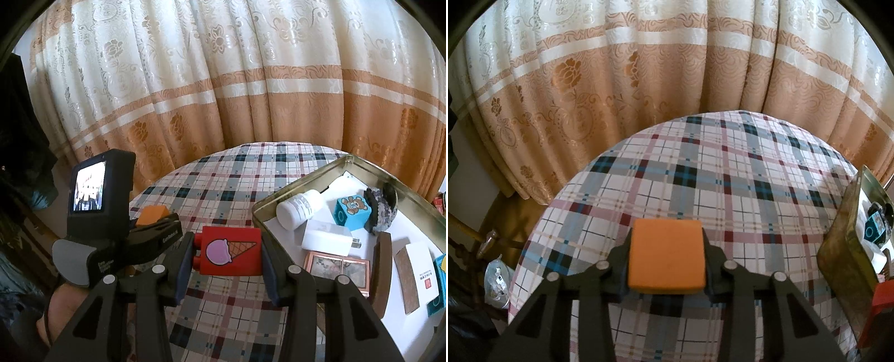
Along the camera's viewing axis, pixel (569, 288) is 6.2 cm out.
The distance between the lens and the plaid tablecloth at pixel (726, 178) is 16.2 cm.
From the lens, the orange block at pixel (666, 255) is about 8.1 cm away.
